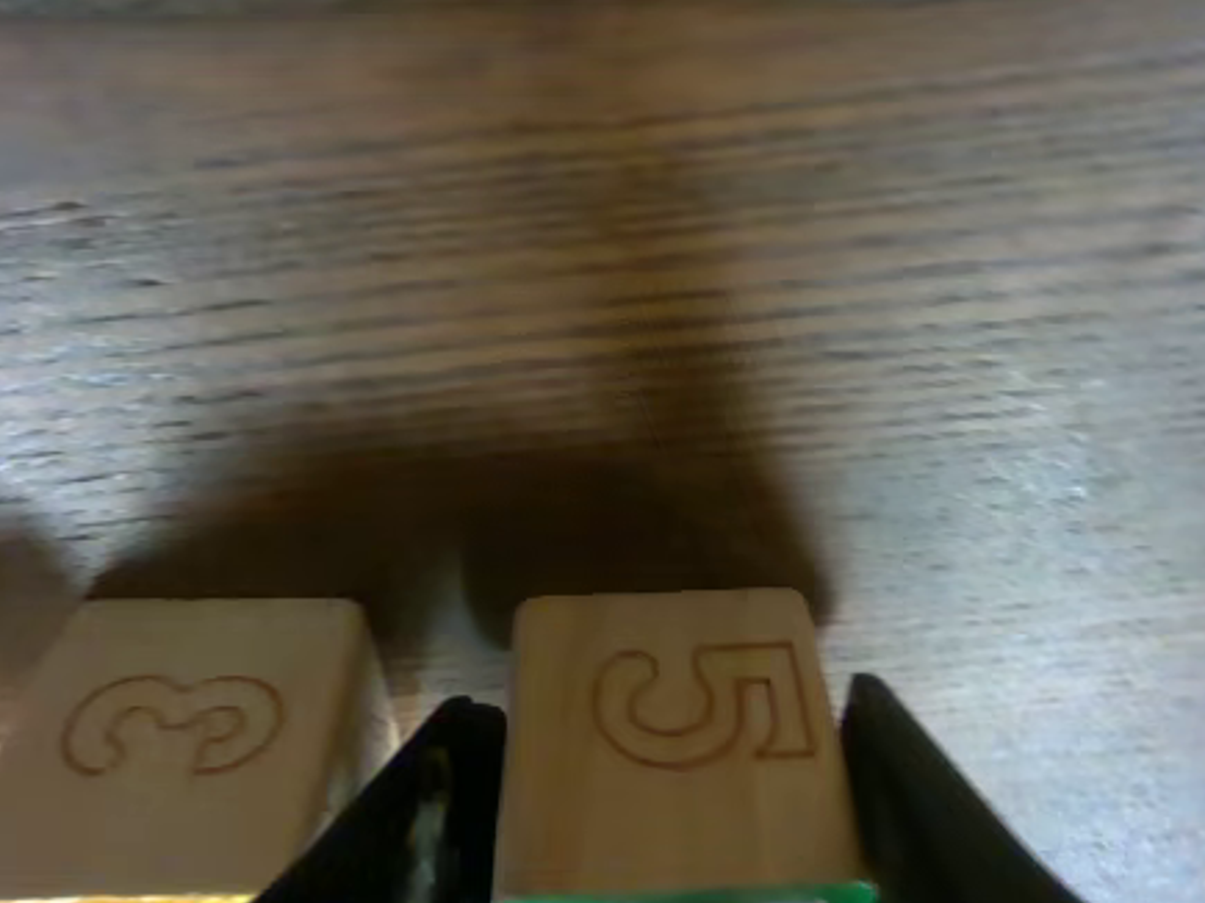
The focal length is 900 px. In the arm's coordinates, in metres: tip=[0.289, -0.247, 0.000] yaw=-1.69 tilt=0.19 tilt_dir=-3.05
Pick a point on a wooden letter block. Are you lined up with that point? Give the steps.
Wooden letter block: pixel (677, 807)
Spot straight below the gripper: (625, 669)
Offset right in the image ≈ 0.004 m
Offset up in the image ≈ 0.015 m, ignoring height (the point only appears below the landing spot because of the viewpoint)
Image right, in the arm's axes = (cos(yaw), sin(yaw)) = (cos(-1.69), sin(-1.69)) = (-0.119, -0.993)
Image up, in the arm's axes = (-sin(yaw), cos(yaw)) = (0.993, -0.119)
Move = offset right × image right + offset up × image up = 0.004 × (-0.119, -0.993) + 0.015 × (0.993, -0.119) = (0.014, -0.006) m
Target = tip + move = (0.289, -0.247) + (0.014, -0.006) = (0.303, -0.253) m
Distance to move = √(0.014² + (-0.006)²) = 0.015 m
Lined up (within 0.02 m)? 0.015 < 0.02, so yes
